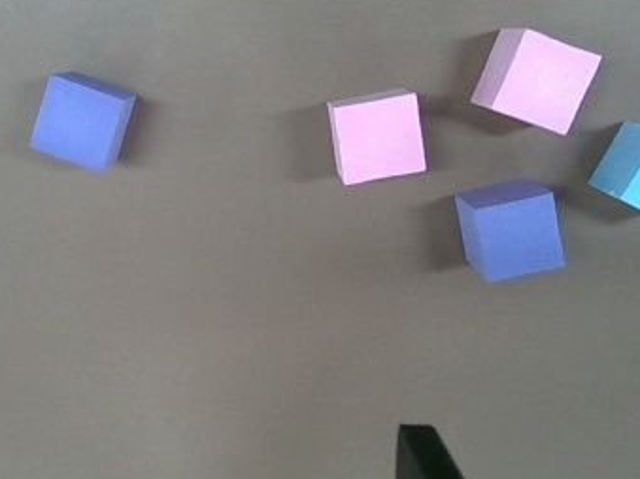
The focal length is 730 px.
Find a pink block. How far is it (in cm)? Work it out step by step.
Position in the image: (537, 78)
Opposite edges: (488, 60), (583, 96)
Apparent span = sqrt((583 - 488)**2 + (96 - 60)**2) = 102 px
True span ~ 7.6 cm
Depth = focal length * true span / apparent span = 730 * 7.6 / 102 = 54.4 cm
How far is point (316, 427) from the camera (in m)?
0.666
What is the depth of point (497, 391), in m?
0.649
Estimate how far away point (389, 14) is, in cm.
59.1
